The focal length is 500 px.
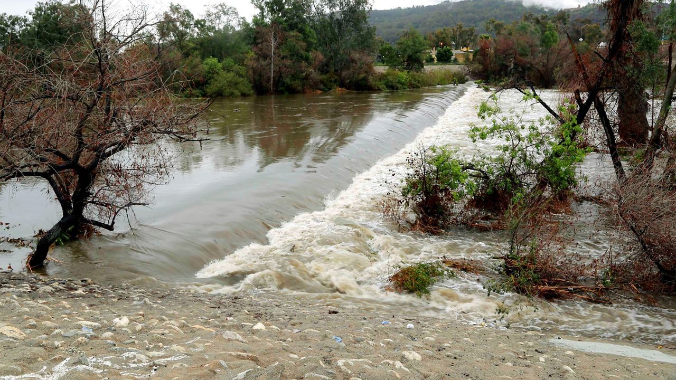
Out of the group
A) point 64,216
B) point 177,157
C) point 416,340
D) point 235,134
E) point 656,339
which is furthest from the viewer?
point 235,134

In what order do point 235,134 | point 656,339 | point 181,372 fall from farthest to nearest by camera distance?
point 235,134, point 656,339, point 181,372

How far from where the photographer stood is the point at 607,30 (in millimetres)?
13125

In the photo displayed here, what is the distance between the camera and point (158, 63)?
8.66 metres

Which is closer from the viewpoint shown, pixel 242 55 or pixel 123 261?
pixel 123 261

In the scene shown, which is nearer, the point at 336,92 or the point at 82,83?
the point at 82,83

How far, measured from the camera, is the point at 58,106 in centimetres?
790

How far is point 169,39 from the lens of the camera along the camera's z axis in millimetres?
11156

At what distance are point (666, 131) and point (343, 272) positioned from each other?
795 centimetres

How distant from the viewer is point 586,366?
5039mm

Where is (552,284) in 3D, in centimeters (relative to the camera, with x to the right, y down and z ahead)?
(344, 151, 802)

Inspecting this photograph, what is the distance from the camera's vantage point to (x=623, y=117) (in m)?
13.6

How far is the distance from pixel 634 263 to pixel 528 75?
53952 mm

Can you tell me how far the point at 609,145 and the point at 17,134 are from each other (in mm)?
12190

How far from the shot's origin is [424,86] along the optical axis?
56125 millimetres

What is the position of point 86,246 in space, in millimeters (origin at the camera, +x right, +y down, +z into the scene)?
(-4684, 1049, 9328)

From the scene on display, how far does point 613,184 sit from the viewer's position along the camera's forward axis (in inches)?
380

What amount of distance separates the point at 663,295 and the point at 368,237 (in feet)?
17.5

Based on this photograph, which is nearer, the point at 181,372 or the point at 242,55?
the point at 181,372

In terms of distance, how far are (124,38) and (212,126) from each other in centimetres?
1774

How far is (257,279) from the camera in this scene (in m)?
8.39

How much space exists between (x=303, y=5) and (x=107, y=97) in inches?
1806

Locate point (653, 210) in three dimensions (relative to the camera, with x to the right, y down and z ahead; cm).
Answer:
(508, 34, 806)
